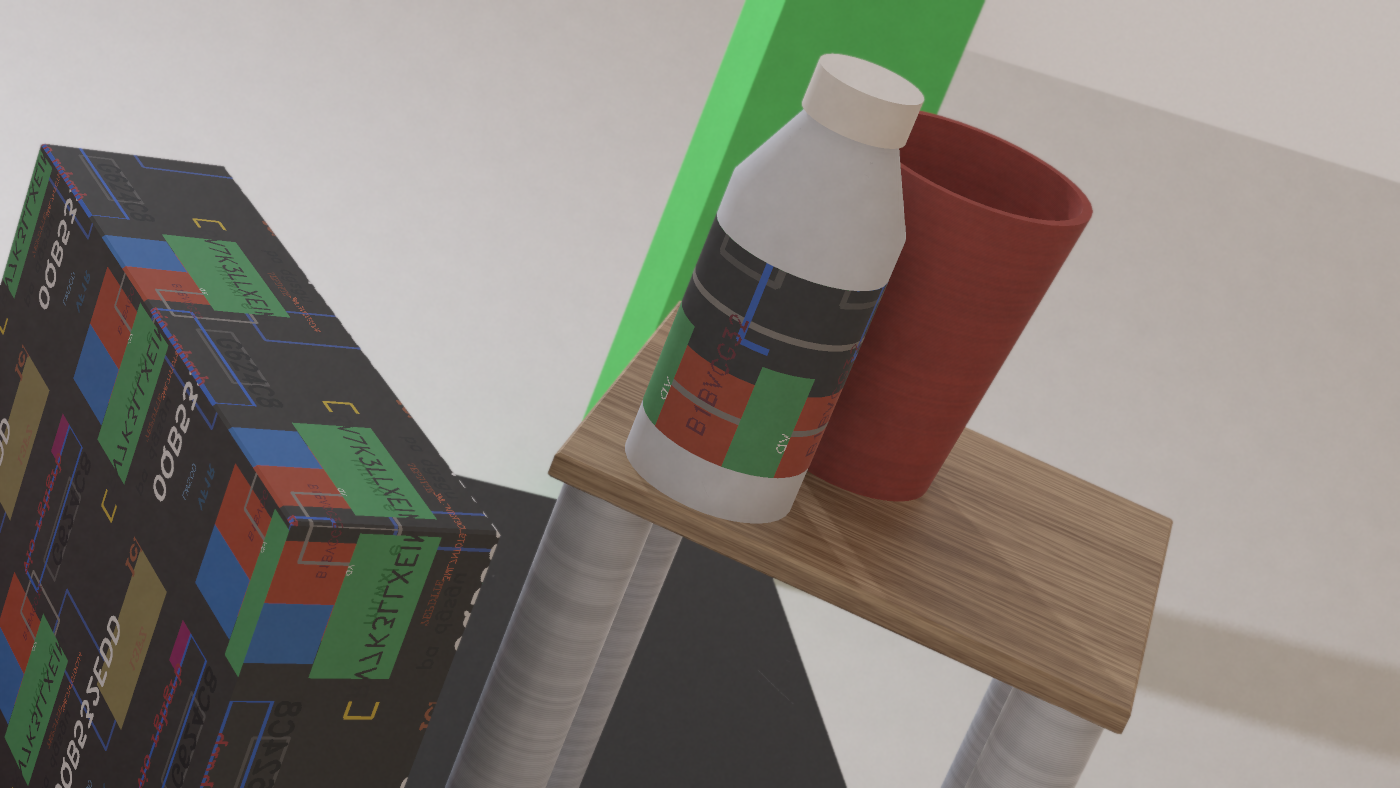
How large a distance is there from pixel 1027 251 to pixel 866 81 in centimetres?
7.5

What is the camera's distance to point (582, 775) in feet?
3.16

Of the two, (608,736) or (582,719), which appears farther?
(608,736)

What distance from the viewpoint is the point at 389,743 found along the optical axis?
27.91 inches

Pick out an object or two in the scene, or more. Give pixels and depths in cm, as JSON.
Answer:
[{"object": "cup", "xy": [948, 304], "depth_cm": 79.8}]

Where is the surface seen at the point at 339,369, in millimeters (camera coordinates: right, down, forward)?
(-93, -6, 737)

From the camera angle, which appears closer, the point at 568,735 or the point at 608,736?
the point at 568,735

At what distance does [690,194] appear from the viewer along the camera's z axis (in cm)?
320.5

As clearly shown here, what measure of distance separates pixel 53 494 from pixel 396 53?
3.82 meters

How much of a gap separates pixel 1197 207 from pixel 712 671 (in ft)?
13.94

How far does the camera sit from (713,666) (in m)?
1.28

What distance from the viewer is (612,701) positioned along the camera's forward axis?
95.0 centimetres

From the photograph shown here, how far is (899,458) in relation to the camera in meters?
0.83

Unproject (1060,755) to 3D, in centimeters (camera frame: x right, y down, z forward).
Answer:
(9.9, 9.9, 78.0)

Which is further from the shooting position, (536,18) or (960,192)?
(536,18)

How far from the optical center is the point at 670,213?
10.704 ft

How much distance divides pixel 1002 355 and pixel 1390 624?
3.25m

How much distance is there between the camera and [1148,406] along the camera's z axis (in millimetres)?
4349
